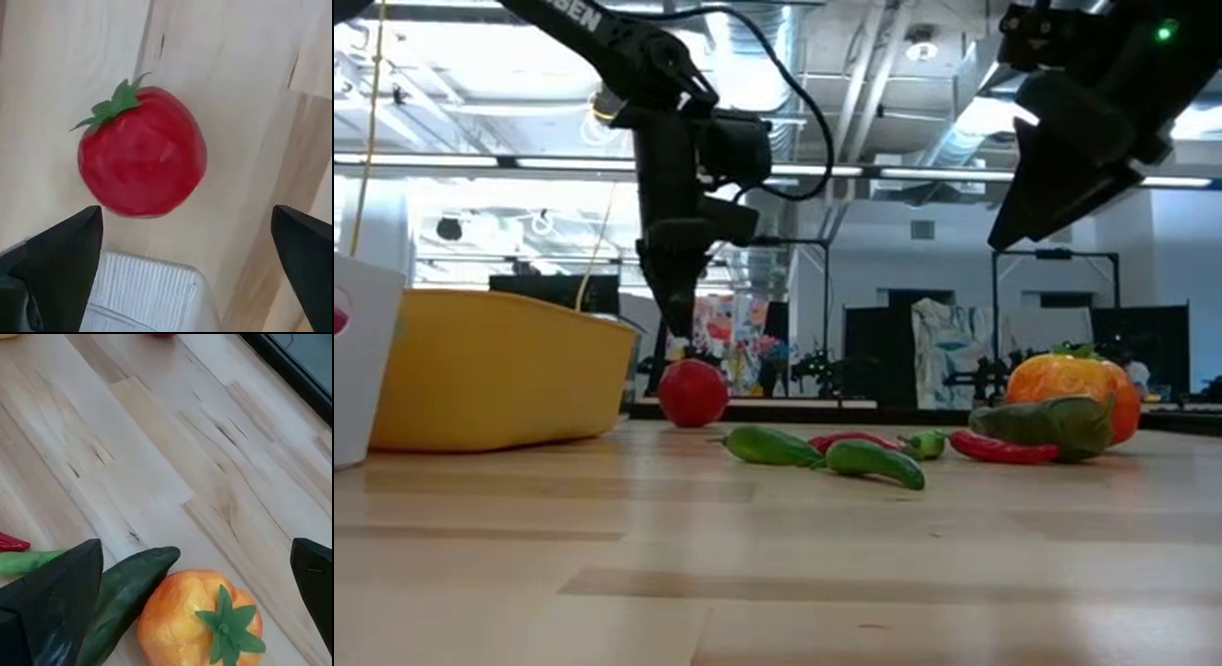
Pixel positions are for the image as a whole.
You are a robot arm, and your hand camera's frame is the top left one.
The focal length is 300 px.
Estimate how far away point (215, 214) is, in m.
0.20
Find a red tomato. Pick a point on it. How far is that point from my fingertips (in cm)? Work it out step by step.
Where the fingertips would meet: pixel (187, 221), depth: about 11.0 cm
Red tomato: pixel (140, 152), depth: about 13.2 cm
Ahead = object depth - fingertip depth = 13.2 - 11.0 = 2.2 cm
Right of the fingertips: about -1.9 cm
Down from the fingertips: about -2.6 cm
Straight-line distance = sqrt(ahead^2 + right^2 + down^2) = sqrt(2.2^2 + (-1.9)^2 + (-2.6)^2) = 3.9 cm
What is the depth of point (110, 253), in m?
0.21
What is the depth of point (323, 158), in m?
0.18
